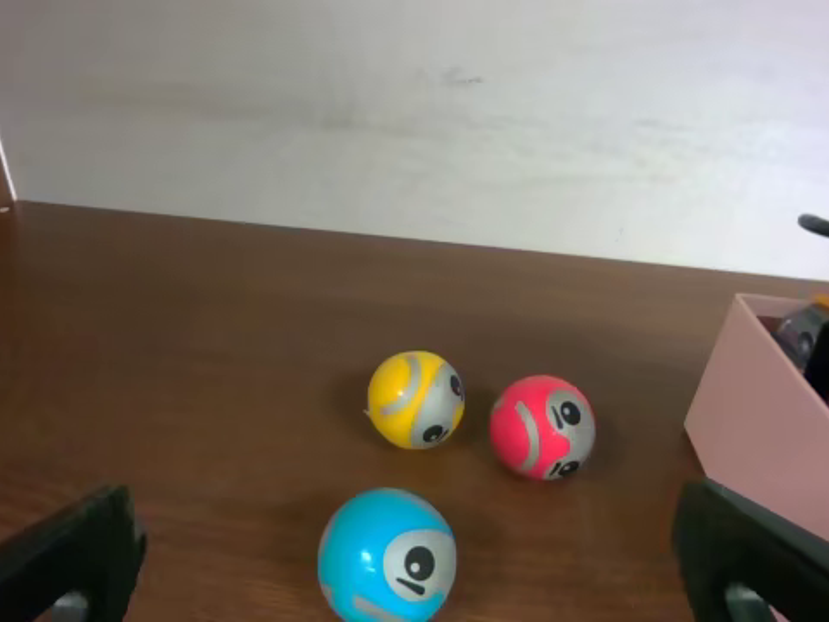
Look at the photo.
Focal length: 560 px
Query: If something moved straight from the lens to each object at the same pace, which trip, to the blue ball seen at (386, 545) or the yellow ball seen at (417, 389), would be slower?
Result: the yellow ball
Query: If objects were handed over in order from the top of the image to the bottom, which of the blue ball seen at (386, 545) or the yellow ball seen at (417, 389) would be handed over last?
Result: the blue ball
